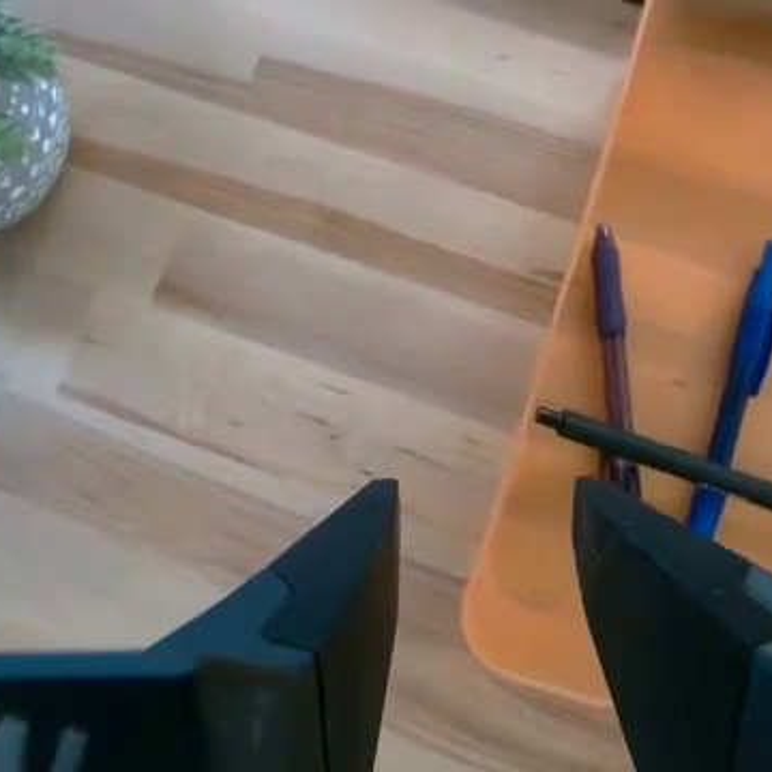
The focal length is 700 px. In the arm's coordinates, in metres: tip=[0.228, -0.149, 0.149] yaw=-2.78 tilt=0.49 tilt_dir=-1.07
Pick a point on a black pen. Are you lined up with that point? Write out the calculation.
Black pen: at (717, 483)
Spot straight below the gripper: (490, 488)
Gap right in the picture ≈ 0.083 m
Gap up in the picture ≈ 0.002 m
Picture right, in the arm's axes = (cos(yaw), sin(yaw)) = (cos(-2.78), sin(-2.78)) = (-0.935, -0.354)
Picture up, in the arm's axes = (-sin(yaw), cos(yaw)) = (0.354, -0.935)
Move = gap right × picture right + gap up × picture up = 0.083 × (-0.935, -0.354) + 0.002 × (0.354, -0.935) = (-0.077, -0.031) m
Target = tip + move = (0.228, -0.149) + (-0.077, -0.031) = (0.151, -0.180) m
Distance to move = √((-0.077)² + (-0.031)²) = 0.083 m
Lined up (within 0.02 m)? 0.083 ≥ 0.02, so no
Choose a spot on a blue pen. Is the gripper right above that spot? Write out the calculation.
Blue pen: at (749, 354)
Spot straight below the gripper: (490, 488)
Gap right in the picture ≈ 0.098 m
Gap up in the picture ≈ 0.051 m
Picture right, in the arm's axes = (cos(yaw), sin(yaw)) = (cos(-2.78), sin(-2.78)) = (-0.935, -0.354)
Picture up, in the arm's axes = (-sin(yaw), cos(yaw)) = (0.354, -0.935)
Move = gap right × picture right + gap up × picture up = 0.098 × (-0.935, -0.354) + 0.051 × (0.354, -0.935) = (-0.074, -0.082) m
Target = tip + move = (0.228, -0.149) + (-0.074, -0.082) = (0.154, -0.231) m
Distance to move = √((-0.074)² + (-0.082)²) = 0.110 m
Lined up (within 0.02 m)? 0.110 ≥ 0.02, so no
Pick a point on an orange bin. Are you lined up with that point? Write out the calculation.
Orange bin: at (545, 580)
Spot straight below the gripper: (490, 488)
Gap right in the picture ≈ 0.020 m
Gap up in the picture ≈ -0.035 m
Picture right, in the arm's axes = (cos(yaw), sin(yaw)) = (cos(-2.78), sin(-2.78)) = (-0.935, -0.354)
Picture up, in the arm's axes = (-sin(yaw), cos(yaw)) = (0.354, -0.935)
Move = gap right × picture right + gap up × picture up = 0.020 × (-0.935, -0.354) + (-0.035) × (0.354, -0.935) = (-0.031, 0.026) m
Target = tip + move = (0.228, -0.149) + (-0.031, 0.026) = (0.197, -0.123) m
Distance to move = √((-0.031)² + 0.026²) = 0.040 m
Lined up (within 0.02 m)? 0.040 ≥ 0.02, so no
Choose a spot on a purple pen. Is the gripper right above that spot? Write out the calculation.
Purple pen: at (610, 346)
Spot straight below the gripper: (490, 488)
Gap right in the picture ≈ 0.046 m
Gap up in the picture ≈ 0.054 m
Picture right, in the arm's axes = (cos(yaw), sin(yaw)) = (cos(-2.78), sin(-2.78)) = (-0.935, -0.354)
Picture up, in the arm's axes = (-sin(yaw), cos(yaw)) = (0.354, -0.935)
Move = gap right × picture right + gap up × picture up = 0.046 × (-0.935, -0.354) + 0.054 × (0.354, -0.935) = (-0.024, -0.067) m
Target = tip + move = (0.228, -0.149) + (-0.024, -0.067) = (0.204, -0.216) m
Distance to move = √((-0.024)² + (-0.067)²) = 0.071 m
Lined up (within 0.02 m)? 0.071 ≥ 0.02, so no
